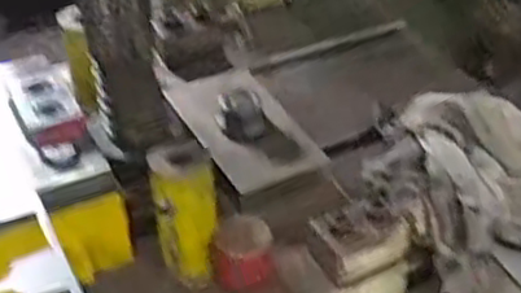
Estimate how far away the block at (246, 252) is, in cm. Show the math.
Opposite edges: (242, 214), (242, 291)
Real size ≈ 5.3 cm
Apparent size = 291 − 214 = 77 px
Focal length ≈ 830 px
Depth = focal length × real size / apparent size = 830 × 5.3 / 77 = 57.1 cm
